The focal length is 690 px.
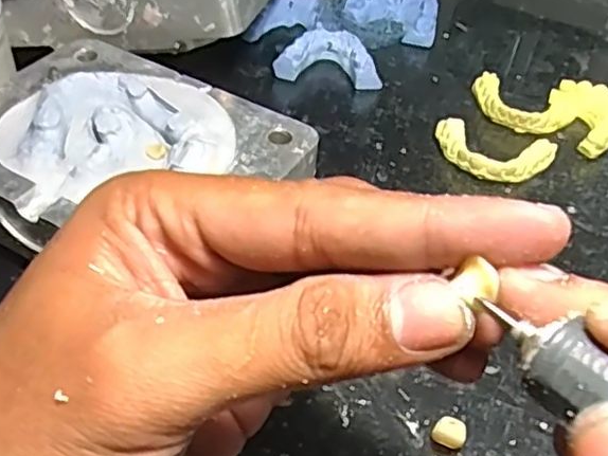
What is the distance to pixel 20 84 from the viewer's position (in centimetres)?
31.4

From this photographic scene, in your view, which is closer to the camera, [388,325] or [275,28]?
[388,325]

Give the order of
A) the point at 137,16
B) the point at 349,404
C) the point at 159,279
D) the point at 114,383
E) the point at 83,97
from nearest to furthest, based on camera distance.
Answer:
the point at 114,383, the point at 159,279, the point at 349,404, the point at 83,97, the point at 137,16

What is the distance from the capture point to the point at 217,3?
331mm

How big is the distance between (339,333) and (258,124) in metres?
0.188

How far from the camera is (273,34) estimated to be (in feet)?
1.421

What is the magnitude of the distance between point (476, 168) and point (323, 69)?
12.6 centimetres

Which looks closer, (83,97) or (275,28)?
(83,97)

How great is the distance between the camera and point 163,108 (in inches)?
12.42

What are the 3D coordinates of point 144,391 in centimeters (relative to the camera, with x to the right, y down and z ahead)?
(-2.9, 2.9, 12.3)

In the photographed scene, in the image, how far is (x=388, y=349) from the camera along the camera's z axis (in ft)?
0.436

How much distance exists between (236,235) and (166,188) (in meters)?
0.020

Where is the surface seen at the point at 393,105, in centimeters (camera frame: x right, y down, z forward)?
(5.1, -6.9, 38.8)

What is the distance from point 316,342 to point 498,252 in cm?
3.8

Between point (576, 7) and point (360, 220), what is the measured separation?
0.421 meters

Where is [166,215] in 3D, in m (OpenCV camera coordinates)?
(-0.030, -0.003, 0.148)

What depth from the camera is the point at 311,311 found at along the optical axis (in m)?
0.133

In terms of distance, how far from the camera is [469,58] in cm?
42.7

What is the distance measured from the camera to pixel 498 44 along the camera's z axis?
0.442 meters

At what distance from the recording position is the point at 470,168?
344mm

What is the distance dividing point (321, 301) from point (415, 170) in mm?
226

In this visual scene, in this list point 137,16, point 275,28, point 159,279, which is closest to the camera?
point 159,279

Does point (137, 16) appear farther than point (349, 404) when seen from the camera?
Yes
